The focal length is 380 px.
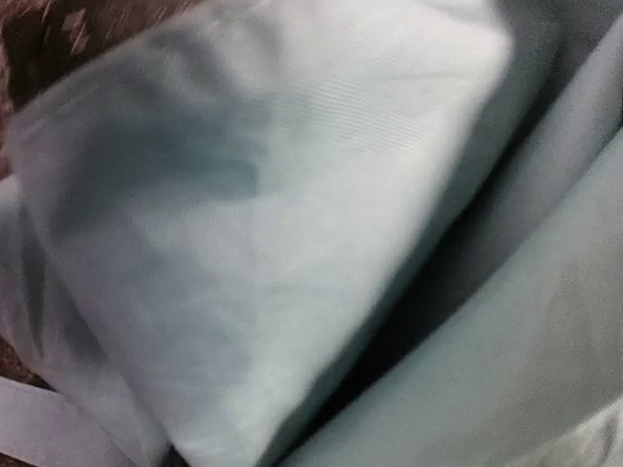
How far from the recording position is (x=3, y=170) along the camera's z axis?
0.389 ft

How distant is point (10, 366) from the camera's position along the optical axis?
102mm

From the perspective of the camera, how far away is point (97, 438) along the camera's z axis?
0.102 metres

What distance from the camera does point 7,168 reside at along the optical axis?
11.9cm

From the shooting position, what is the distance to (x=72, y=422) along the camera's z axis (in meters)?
0.101

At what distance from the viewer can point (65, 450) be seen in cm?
9.8

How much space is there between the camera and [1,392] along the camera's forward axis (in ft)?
0.323
